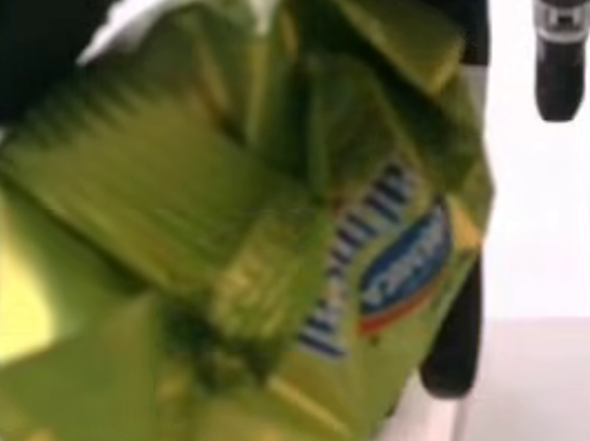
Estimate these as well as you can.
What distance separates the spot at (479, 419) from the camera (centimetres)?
Approx. 45.7 centimetres

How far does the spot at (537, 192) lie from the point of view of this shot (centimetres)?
Approx. 53.8 centimetres

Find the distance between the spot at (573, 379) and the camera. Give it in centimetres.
Approx. 45.8 centimetres

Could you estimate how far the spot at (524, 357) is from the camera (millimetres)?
Approx. 483 millimetres

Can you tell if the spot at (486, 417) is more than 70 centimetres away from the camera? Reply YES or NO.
NO

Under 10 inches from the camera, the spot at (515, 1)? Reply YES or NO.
NO

